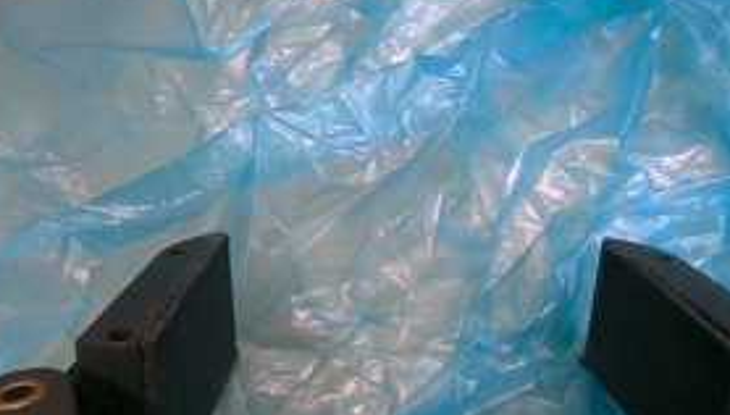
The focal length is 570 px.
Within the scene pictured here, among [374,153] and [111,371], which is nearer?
[111,371]

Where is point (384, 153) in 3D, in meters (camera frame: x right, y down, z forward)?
(0.005, -0.013, 0.137)

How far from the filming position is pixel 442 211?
0.436 ft

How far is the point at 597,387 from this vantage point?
0.322ft

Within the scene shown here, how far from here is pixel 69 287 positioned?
0.418 feet

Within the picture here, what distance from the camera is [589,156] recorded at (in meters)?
0.14

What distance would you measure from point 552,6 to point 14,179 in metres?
0.14

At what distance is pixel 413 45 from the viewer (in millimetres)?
152

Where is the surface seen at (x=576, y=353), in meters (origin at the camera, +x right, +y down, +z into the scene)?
(0.039, 0.027, 0.103)

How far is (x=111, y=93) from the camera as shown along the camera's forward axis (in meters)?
0.15

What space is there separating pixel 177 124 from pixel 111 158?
1.8 cm

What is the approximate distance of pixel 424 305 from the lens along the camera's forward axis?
0.410 ft

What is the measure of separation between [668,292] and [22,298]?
0.423ft

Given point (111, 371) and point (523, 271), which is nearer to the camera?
point (111, 371)

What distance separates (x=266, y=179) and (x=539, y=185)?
6.4 cm

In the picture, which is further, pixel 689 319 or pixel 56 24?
pixel 56 24

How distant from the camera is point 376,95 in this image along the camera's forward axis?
0.14 meters

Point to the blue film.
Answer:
[361,119]
